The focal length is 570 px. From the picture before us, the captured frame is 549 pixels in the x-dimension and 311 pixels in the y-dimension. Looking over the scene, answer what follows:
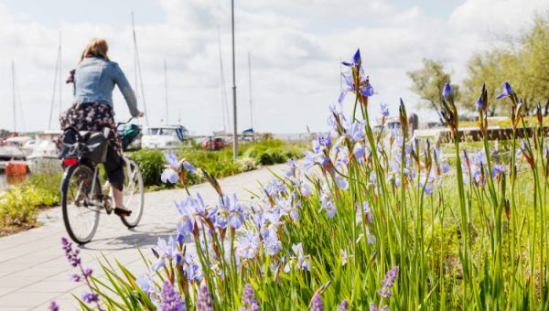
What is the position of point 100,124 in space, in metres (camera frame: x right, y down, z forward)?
(-1.78, -0.31, 5.80)

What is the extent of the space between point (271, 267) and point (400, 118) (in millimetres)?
934

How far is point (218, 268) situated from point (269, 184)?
36.7 inches

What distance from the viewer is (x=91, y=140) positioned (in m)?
5.64

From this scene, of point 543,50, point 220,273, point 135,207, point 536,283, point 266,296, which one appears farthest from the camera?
point 543,50

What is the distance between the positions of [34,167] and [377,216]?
43.5ft

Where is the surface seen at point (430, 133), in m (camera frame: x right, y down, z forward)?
(3.38, -0.49, 12.29)

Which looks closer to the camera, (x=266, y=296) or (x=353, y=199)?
(x=266, y=296)

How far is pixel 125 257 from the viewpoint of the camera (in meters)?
5.04

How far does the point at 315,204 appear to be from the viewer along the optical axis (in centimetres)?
357

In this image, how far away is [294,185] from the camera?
9.63ft

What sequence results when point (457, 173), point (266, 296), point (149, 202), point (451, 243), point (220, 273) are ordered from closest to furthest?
point (457, 173)
point (266, 296)
point (220, 273)
point (451, 243)
point (149, 202)

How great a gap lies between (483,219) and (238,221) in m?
0.97

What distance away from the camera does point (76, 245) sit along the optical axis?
18.7 ft

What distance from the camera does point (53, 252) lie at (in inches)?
217

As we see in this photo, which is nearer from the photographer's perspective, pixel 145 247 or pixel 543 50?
pixel 145 247

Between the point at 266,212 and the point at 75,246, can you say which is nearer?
the point at 266,212

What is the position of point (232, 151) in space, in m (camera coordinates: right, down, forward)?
(-1.42, -0.14, 19.42)

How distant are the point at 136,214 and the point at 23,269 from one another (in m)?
2.15

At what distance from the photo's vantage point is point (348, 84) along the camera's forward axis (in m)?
1.76

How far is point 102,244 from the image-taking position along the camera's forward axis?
5730 mm

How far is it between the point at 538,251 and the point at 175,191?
8584 mm

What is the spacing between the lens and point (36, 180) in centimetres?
1129
